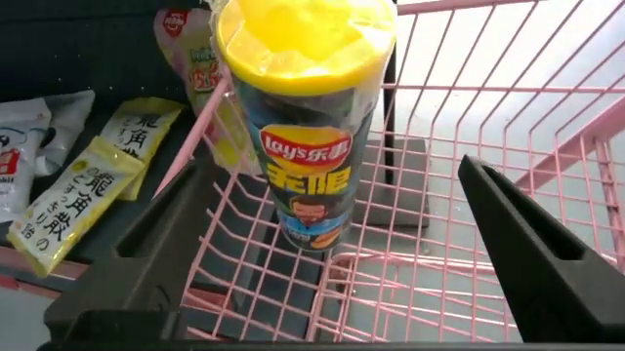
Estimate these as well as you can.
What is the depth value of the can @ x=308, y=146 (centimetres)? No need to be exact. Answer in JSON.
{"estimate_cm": 14}
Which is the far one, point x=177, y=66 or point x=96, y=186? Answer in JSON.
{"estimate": "point x=96, y=186"}
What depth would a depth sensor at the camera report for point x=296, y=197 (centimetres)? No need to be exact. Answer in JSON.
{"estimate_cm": 19}
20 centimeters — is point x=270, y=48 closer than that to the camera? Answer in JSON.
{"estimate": true}
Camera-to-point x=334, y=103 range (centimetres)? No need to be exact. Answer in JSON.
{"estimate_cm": 12}
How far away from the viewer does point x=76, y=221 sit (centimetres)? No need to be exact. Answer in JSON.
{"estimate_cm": 44}
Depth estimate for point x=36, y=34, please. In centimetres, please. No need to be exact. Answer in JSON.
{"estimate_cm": 51}
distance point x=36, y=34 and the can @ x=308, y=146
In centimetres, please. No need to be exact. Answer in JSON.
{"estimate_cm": 61}
